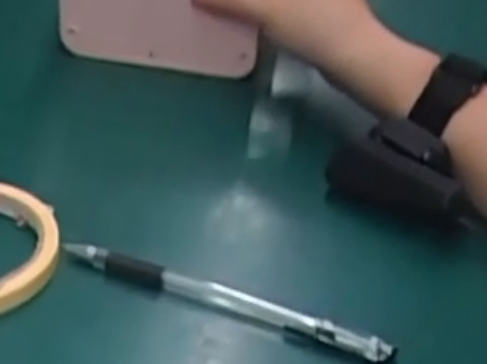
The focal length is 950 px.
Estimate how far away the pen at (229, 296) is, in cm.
43.7
